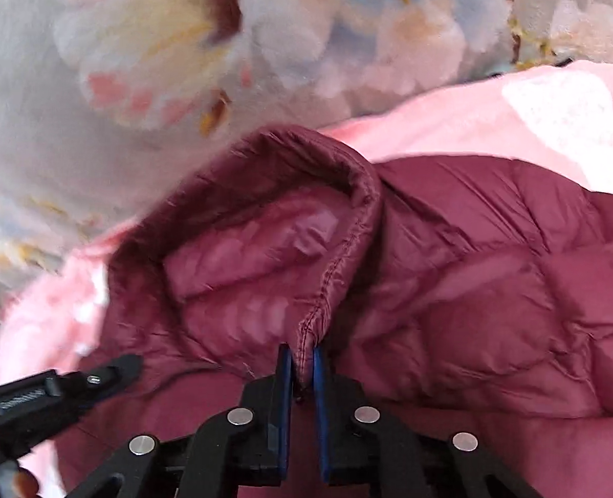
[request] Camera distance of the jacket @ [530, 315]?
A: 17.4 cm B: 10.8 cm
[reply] B
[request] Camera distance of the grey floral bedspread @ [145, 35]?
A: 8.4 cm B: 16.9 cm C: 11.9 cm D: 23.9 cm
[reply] B
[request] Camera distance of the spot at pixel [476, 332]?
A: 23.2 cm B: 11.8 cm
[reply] B
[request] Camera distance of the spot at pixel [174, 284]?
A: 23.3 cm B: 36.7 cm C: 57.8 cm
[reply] A
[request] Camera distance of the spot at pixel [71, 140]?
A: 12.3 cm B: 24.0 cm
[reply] B
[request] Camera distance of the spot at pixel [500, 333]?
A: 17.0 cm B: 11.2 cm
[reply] B
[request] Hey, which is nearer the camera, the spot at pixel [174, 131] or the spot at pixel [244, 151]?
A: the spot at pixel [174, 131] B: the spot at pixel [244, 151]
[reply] B
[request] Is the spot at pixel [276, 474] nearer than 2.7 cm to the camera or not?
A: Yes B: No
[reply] B
